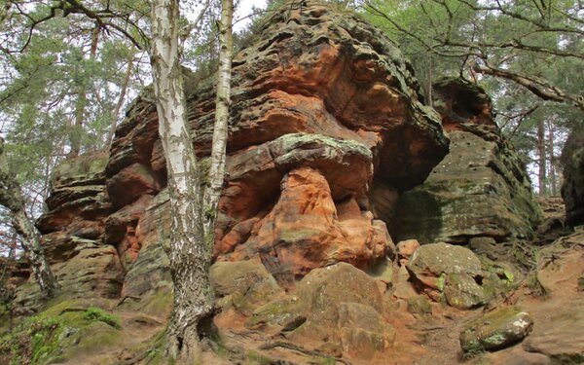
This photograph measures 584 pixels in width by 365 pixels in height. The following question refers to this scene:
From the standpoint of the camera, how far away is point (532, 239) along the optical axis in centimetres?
1413

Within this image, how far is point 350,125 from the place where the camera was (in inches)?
524

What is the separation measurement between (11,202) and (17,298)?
11.1ft

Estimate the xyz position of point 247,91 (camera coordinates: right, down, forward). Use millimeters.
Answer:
(-1227, -2508, 12523)

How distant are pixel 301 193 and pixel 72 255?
879 cm

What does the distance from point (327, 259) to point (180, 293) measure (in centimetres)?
415

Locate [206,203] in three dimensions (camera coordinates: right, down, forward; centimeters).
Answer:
(-138, 35, 735)

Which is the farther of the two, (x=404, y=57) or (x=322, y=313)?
(x=404, y=57)

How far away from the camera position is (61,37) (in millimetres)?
19344

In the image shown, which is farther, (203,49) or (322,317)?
(203,49)

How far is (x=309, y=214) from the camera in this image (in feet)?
33.2

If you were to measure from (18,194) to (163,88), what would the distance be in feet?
22.7

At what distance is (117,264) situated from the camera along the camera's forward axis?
13.9m

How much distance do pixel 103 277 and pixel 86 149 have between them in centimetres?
1252

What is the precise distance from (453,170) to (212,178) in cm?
1146

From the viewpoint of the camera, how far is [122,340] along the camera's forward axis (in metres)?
7.59

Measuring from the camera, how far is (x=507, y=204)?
15203mm

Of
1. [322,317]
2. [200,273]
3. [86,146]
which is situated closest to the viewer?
[200,273]

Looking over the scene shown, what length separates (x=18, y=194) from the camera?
37.6 ft

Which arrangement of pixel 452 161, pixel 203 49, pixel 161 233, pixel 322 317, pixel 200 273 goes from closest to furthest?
1. pixel 200 273
2. pixel 322 317
3. pixel 161 233
4. pixel 203 49
5. pixel 452 161

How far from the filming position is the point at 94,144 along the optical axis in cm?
2292

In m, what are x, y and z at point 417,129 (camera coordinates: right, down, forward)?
(3.92, -1.65, 14.17)

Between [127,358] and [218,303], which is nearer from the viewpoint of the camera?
[127,358]
